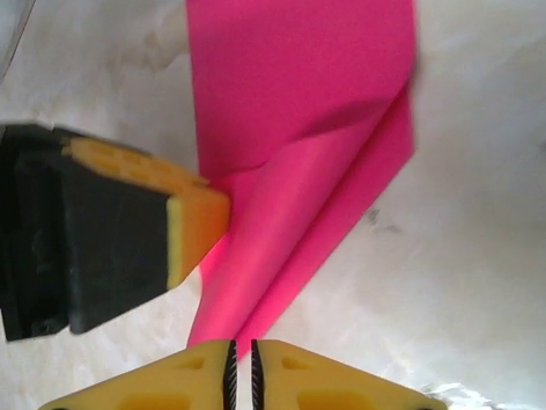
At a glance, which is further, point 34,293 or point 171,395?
point 34,293

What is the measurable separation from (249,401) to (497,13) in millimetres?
159

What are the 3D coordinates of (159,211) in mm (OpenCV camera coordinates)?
(-37, 2, 146)

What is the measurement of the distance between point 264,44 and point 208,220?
0.070 meters

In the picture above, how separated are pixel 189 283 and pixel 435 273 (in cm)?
11.0

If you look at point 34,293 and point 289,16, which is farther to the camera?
point 289,16

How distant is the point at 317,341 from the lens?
163 millimetres

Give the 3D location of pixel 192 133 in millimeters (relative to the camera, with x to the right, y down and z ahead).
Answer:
(-36, -32, 199)

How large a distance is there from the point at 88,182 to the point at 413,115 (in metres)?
0.099

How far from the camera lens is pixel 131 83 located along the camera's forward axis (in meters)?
0.227

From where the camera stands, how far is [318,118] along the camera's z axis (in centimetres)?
15.8

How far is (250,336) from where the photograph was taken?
179mm

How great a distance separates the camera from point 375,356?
14.9 cm

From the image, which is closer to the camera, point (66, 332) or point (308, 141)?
point (308, 141)

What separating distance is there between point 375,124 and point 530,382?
79 mm

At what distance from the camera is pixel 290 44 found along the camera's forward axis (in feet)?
0.538

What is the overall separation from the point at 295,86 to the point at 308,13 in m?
0.026

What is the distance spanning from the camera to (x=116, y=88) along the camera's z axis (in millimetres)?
236

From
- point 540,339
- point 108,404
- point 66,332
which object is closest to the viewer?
point 108,404

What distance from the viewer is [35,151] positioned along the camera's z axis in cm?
14.4

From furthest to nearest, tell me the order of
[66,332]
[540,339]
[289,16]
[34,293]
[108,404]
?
1. [66,332]
2. [289,16]
3. [34,293]
4. [540,339]
5. [108,404]

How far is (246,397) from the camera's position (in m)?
0.184

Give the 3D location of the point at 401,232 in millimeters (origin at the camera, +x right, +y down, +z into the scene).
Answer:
(39, 8, 142)
